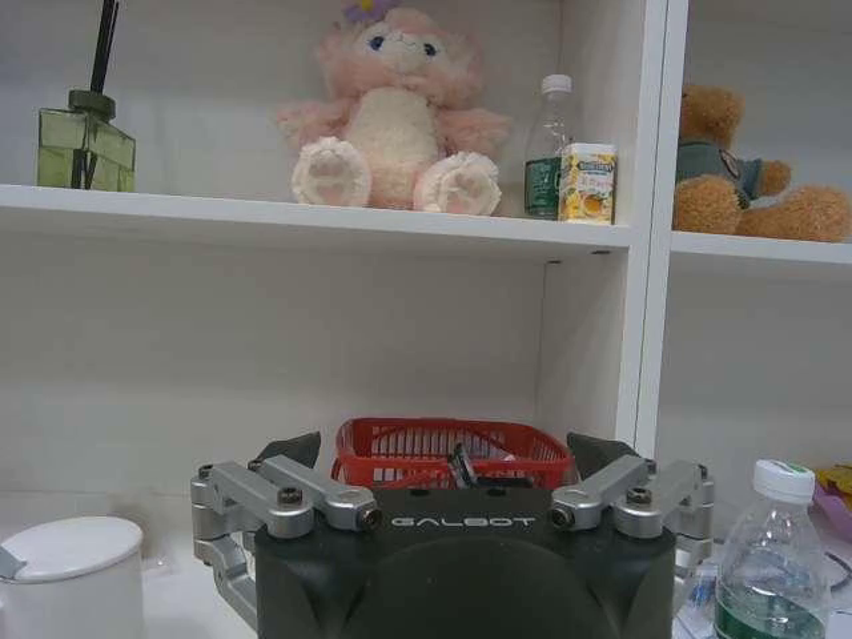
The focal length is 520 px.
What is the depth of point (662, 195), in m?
0.457
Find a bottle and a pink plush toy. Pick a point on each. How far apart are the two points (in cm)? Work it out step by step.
Bottle: pixel (770, 589), depth ~ 31.9 cm
Pink plush toy: pixel (397, 140), depth ~ 53.1 cm
Offset across the image ~ 42.6 cm
Depth offset = 53.1 - 31.9 = 21.2 cm
Distance = sqrt(offset across the image**2 + depth offset**2) = sqrt(42.6**2 + 21.2**2) = 47.6 cm
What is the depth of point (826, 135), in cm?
71.7
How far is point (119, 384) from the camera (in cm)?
66.5
